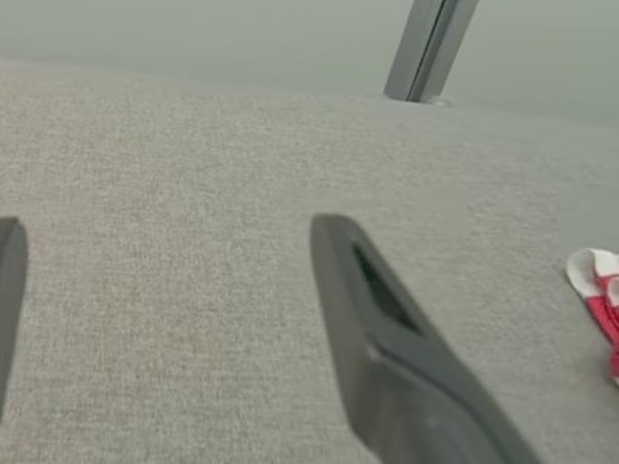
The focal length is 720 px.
Question: Distance of point (472, 339) from the lens? I need it in mm.
Answer: Around 266 mm.

Question: Tell me how far it is between point (507, 314) and point (472, 339). I need it in mm.
Answer: Around 24 mm, point to point.

Question: Point (142, 165) or point (253, 101): which one is nearer the camera?
Answer: Should be point (142, 165).

Question: Tell me if point (362, 396) is nearer to the camera than 37 mm.
Answer: no

Question: Compute the depth of point (507, 314) in camera coordinates. I need it in mm.
Answer: I'd estimate 282 mm.

Question: From point (253, 101), how far is point (432, 94)? I need it in mm.
Answer: The distance is about 434 mm.

Question: If I'm looking through this camera, how far away is point (335, 38)? I need it in mm.
Answer: Roughly 724 mm.

Question: Point (142, 165) to point (335, 38), how far? I need it in mm.
Answer: 457 mm or so.

